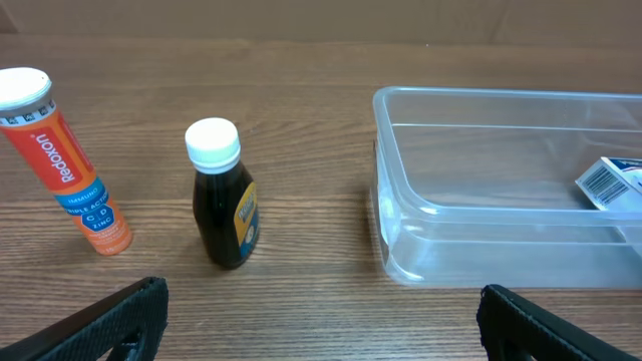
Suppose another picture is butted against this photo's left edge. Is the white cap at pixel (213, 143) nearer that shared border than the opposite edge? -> yes
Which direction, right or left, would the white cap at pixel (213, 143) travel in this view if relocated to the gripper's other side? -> right
